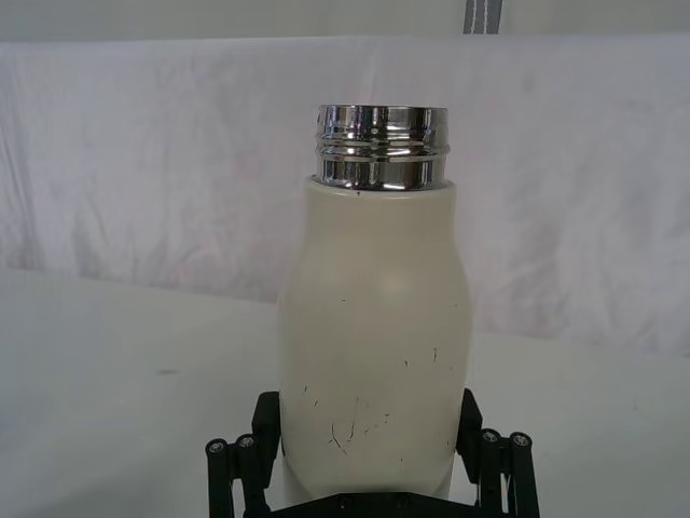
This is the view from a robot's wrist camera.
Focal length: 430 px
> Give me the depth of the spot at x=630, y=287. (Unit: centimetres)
about 47.6 cm
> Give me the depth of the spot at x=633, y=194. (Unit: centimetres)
about 44.9 cm
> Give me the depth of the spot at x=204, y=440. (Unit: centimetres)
about 30.4 cm
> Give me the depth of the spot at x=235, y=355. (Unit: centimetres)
about 41.2 cm
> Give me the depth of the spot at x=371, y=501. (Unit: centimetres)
about 12.8 cm
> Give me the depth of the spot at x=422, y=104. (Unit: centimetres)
about 47.2 cm
